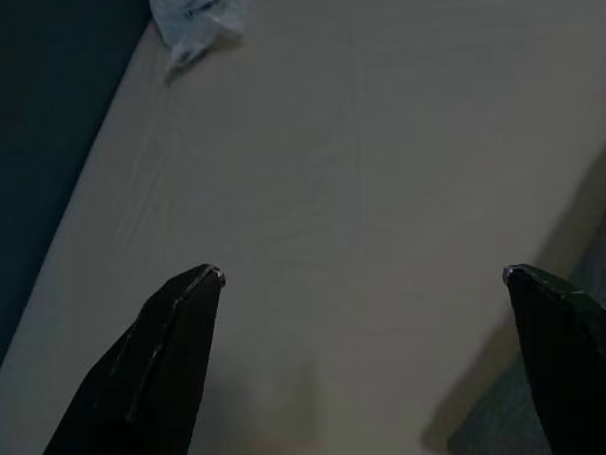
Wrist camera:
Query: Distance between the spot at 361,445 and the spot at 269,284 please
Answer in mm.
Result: About 156 mm.
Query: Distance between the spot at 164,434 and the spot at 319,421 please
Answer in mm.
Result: About 294 mm.
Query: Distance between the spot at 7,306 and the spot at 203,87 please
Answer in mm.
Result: About 332 mm.
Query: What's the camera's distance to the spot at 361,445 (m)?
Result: About 0.331 m.
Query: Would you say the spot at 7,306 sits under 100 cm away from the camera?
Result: Yes.
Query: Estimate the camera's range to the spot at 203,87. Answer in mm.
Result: About 615 mm.
